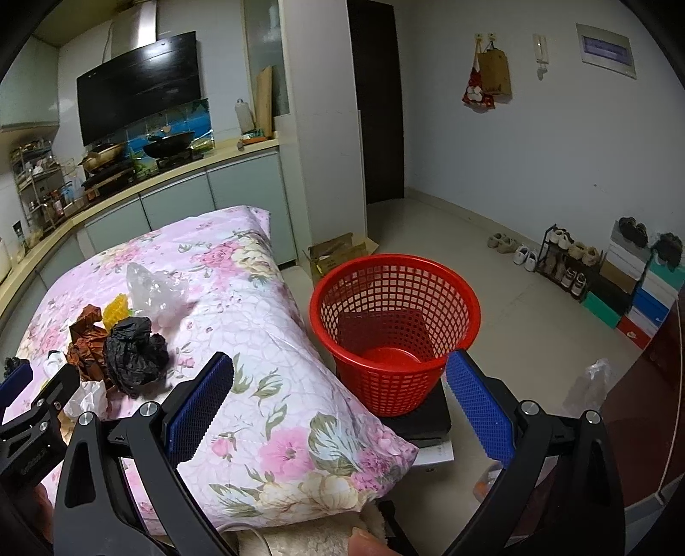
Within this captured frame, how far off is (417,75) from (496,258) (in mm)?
1662

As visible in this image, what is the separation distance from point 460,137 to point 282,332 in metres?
2.107

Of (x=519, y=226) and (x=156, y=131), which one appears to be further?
(x=519, y=226)

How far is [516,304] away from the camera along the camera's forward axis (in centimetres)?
116.3

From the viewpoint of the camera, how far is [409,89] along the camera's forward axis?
1.833 m

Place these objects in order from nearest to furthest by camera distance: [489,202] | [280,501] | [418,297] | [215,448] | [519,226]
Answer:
[280,501] → [215,448] → [418,297] → [519,226] → [489,202]

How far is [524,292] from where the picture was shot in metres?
1.227

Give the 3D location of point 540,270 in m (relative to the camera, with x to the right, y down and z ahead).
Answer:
(1.269, -0.072, 1.320)

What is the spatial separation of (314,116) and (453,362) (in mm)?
1126

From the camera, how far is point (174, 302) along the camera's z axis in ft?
0.885

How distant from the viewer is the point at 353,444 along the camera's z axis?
17.4cm

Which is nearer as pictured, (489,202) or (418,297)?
(418,297)

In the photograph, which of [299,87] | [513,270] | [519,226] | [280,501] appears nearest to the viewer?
[280,501]

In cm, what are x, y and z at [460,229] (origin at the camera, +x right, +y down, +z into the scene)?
(92.9, -40.0, 185.3)

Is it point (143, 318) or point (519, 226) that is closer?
point (143, 318)

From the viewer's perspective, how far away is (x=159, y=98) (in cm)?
100.4

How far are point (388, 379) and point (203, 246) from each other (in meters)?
0.387

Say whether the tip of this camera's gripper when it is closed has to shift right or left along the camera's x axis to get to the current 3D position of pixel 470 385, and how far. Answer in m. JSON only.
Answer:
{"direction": "right", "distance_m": 0.048}

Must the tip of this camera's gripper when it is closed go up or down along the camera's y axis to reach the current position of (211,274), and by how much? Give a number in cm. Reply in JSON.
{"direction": "up", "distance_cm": 4.7}

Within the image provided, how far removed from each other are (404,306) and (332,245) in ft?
3.041

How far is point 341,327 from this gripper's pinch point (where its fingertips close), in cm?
26.4

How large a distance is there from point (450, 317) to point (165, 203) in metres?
1.285

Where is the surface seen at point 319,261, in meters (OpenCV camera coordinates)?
(-0.100, -0.097, 1.257)

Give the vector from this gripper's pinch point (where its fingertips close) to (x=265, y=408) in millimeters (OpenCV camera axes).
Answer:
(-62, 67, 63)

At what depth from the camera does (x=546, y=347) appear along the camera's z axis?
0.916 metres

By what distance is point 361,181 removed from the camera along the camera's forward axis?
1227mm

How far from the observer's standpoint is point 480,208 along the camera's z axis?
1.847 m
